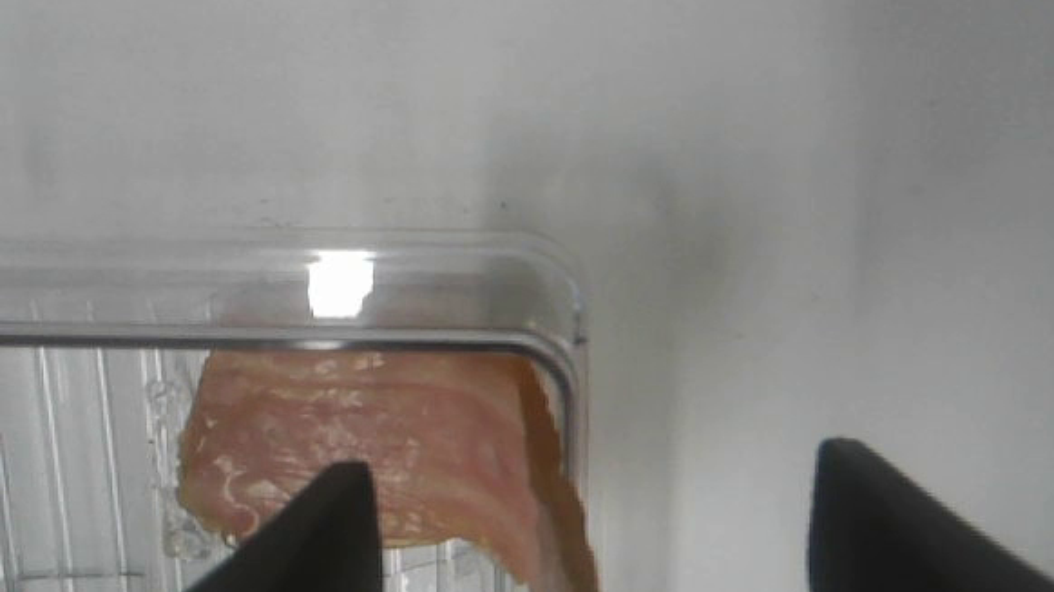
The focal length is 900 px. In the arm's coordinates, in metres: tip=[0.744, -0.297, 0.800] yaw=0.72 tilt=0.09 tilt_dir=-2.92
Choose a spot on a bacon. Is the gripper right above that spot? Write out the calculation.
Bacon: pixel (453, 429)
Where the gripper would land: (581, 517)
Offset right in the image: about -0.026 m
Offset up in the image: about -0.009 m (measured parallel to the ground, though from here the point appears above the landing spot)
Image right, in the arm's axes = (cos(yaw), sin(yaw)) = (cos(0.72), sin(0.72)) = (0.752, 0.659)
Image up, in the arm's axes = (-sin(yaw), cos(yaw)) = (-0.659, 0.752)
Move = offset right * image right + offset up * image up = -0.026 * (0.752, 0.659) + (-0.009) * (-0.659, 0.752) = (-0.014, -0.024) m
Target = tip + move = (0.744, -0.297) + (-0.014, -0.024) = (0.730, -0.321) m
Length of the move = sqrt((-0.014)^2 + (-0.024)^2) = 0.028 m
Lined up (within 0.02 m)? 0.028 >= 0.02, so no
